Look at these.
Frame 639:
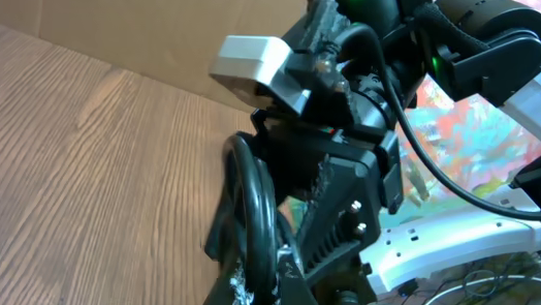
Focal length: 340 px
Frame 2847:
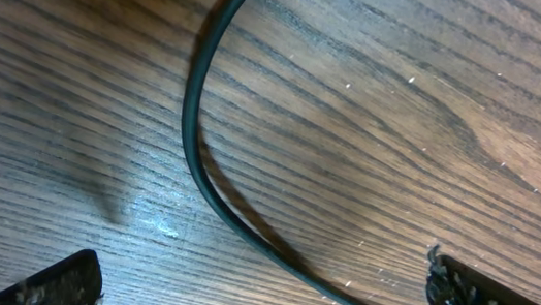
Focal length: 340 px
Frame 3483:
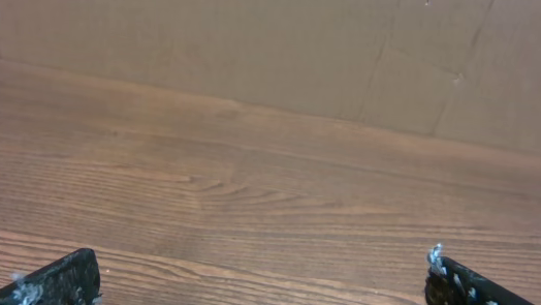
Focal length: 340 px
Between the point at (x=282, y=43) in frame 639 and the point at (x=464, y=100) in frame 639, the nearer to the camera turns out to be the point at (x=282, y=43) in frame 639.
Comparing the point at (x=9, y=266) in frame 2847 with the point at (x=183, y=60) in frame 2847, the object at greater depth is the point at (x=9, y=266) in frame 2847.
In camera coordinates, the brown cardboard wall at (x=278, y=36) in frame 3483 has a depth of 56.9 centimeters.
